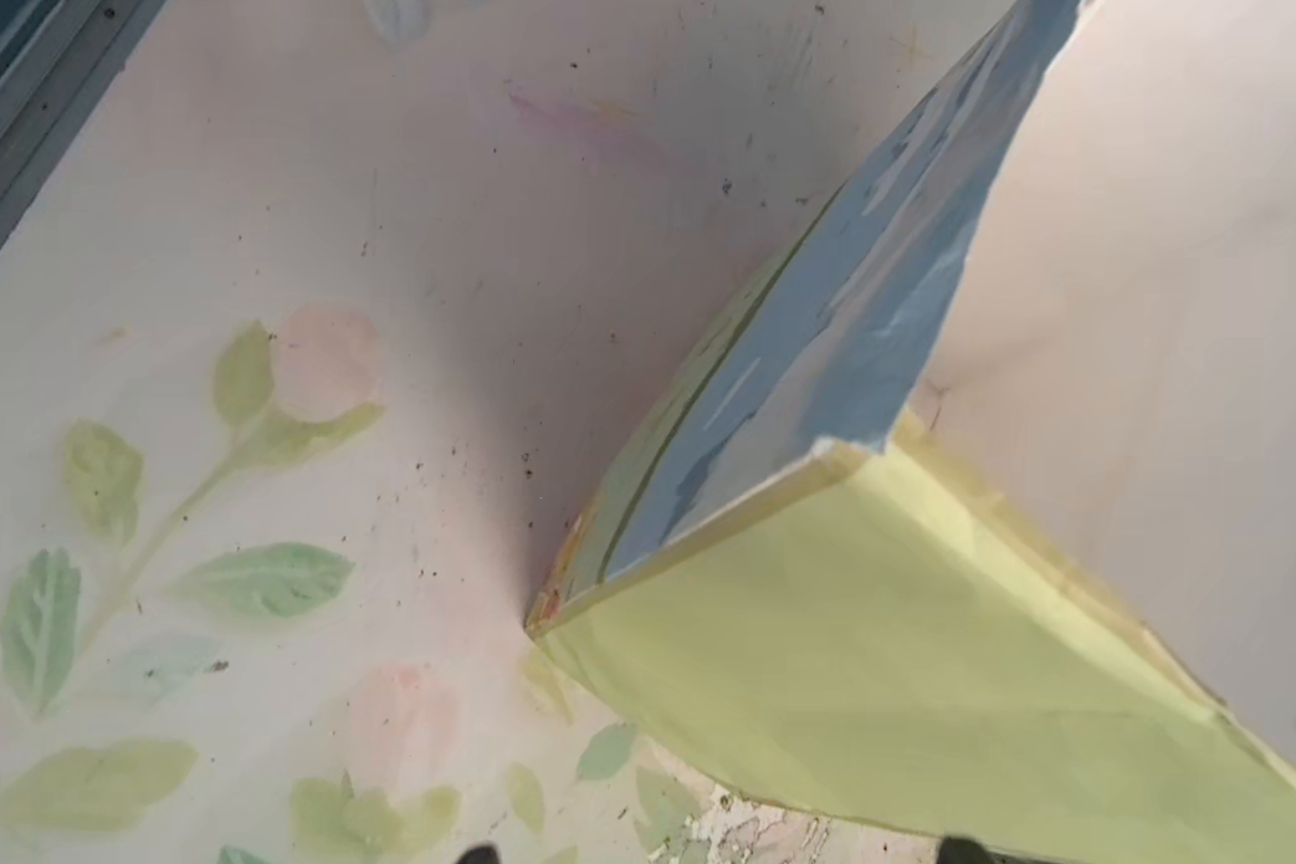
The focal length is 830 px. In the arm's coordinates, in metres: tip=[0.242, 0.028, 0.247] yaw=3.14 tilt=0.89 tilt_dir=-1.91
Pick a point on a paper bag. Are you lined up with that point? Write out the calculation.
Paper bag: pixel (1173, 225)
Where the gripper would land if lowered vertically: (467, 754)
Gap right in the image ≈ 0.188 m
Gap up in the image ≈ 0.152 m
Image right, in the arm's axes = (cos(yaw), sin(yaw)) = (cos(3.14), sin(3.14)) = (-1.000, 0.002)
Image up, in the arm's axes = (-sin(yaw), cos(yaw)) = (-0.002, -1.000)
Move = gap right × image right + gap up × image up = 0.188 × (-1.000, 0.002) + 0.152 × (-0.002, -1.000) = (-0.188, -0.152) m
New position = tip + move = (0.242, 0.028) + (-0.188, -0.152) = (0.054, -0.124) m
Length of the move = √((-0.188)² + (-0.152)²) = 0.242 m
Lined up (within 0.02 m)? 0.242 ≥ 0.02, so no
